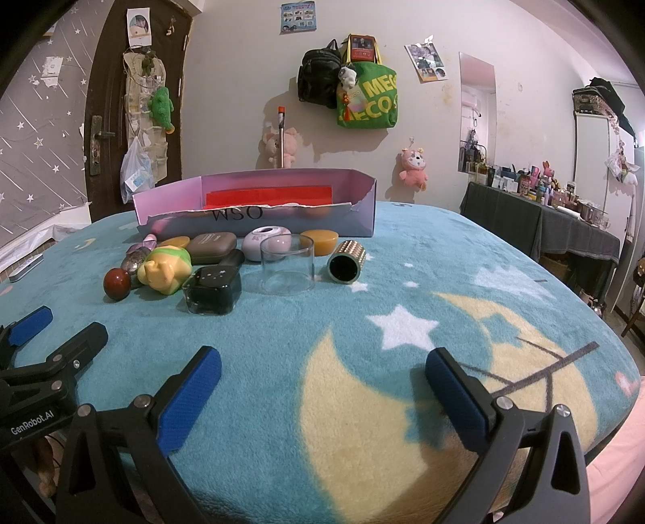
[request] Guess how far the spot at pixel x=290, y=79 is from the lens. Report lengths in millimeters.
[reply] 1046 mm
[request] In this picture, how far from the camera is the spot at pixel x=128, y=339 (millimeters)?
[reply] 116 mm
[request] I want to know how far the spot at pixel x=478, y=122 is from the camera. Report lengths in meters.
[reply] 1.106 m
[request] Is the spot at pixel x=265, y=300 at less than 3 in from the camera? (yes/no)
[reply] no
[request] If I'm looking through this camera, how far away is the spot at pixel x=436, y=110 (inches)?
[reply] 43.5 in
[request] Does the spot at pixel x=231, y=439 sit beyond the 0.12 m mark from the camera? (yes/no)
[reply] no
